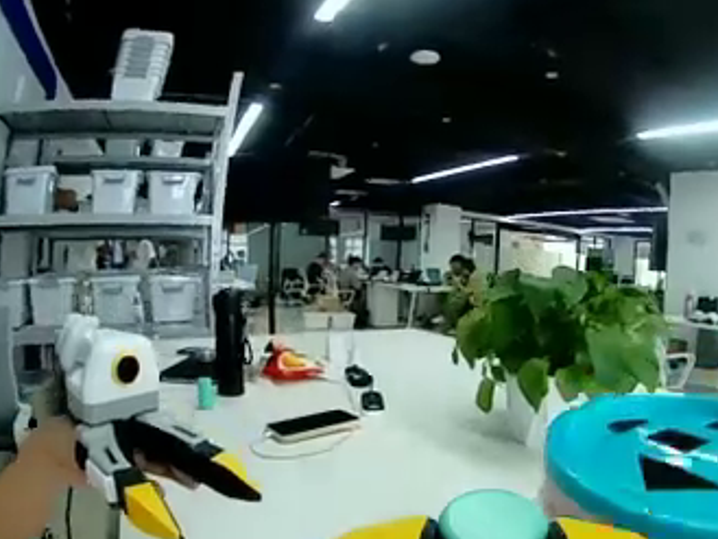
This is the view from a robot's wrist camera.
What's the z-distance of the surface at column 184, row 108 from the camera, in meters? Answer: Its depth is about 2.181 m.
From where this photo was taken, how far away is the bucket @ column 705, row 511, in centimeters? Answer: Approximately 12.5 cm.
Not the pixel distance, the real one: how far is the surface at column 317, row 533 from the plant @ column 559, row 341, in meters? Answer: That's roughly 0.425 m.
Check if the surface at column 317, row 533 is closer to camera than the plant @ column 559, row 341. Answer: Yes.
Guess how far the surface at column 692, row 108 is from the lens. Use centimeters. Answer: The camera is 305.6 cm from the surface at column 692, row 108.
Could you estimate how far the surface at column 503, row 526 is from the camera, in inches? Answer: That's 4.0 in.
